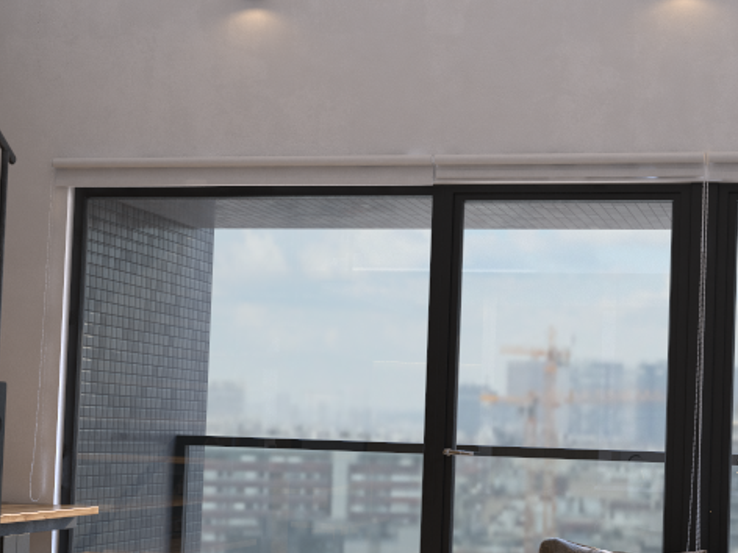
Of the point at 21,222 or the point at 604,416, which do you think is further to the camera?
the point at 21,222

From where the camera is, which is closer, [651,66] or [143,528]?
[651,66]

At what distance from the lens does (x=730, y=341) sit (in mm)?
5038

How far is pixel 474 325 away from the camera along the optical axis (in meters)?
5.37

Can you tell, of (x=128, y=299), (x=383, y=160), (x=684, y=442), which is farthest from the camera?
(x=128, y=299)

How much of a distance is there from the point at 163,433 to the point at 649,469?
6.49 feet

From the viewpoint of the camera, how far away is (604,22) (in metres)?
5.27

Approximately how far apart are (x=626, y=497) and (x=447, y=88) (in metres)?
1.72

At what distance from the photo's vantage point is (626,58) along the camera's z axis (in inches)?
206

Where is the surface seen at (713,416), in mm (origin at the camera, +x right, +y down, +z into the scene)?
(1272, 514, 5011)

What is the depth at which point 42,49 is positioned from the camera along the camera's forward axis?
236 inches

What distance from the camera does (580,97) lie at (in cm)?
526

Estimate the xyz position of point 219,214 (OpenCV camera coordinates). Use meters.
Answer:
(-0.60, -0.24, 5.74)

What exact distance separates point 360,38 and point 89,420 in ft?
6.26

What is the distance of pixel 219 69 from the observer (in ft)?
18.8

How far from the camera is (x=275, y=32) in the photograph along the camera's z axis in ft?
18.6

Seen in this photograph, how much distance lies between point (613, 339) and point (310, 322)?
1214 mm

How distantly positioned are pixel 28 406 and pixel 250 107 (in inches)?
60.2

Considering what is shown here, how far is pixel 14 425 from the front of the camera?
19.2ft

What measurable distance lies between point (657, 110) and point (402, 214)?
1.07 metres

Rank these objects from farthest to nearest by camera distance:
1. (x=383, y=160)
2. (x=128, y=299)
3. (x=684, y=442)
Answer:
(x=128, y=299) → (x=383, y=160) → (x=684, y=442)

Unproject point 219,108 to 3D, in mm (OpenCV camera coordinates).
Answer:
(-589, -668, 5720)
